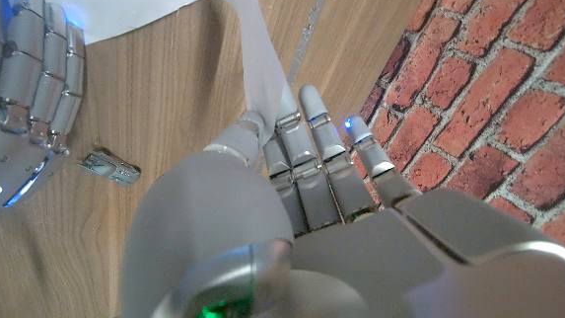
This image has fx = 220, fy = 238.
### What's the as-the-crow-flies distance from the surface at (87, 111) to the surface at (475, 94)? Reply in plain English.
Straight line: 60.1 cm.

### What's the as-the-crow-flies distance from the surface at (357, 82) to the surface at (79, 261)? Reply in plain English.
Straight line: 61.2 cm.

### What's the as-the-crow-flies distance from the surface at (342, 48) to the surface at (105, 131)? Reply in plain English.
Straight line: 40.1 cm.

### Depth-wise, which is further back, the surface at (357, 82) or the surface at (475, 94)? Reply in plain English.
The surface at (357, 82) is more distant.

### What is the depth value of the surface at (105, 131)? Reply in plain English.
That's 27.9 cm.

